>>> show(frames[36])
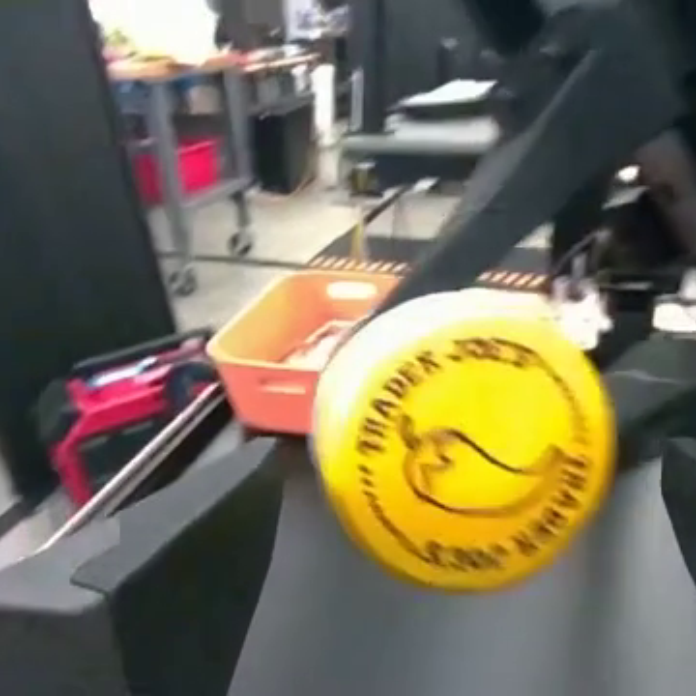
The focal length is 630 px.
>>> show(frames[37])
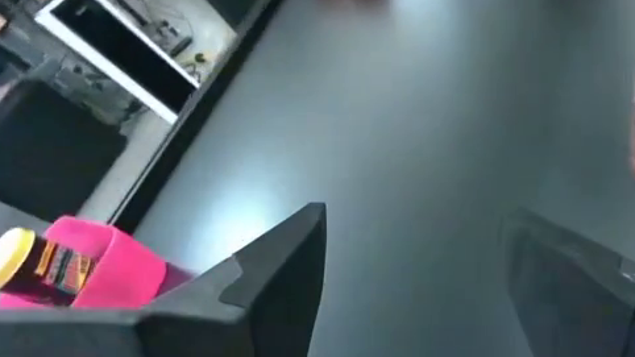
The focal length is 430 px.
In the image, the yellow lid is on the left.
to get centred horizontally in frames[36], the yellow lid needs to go left.
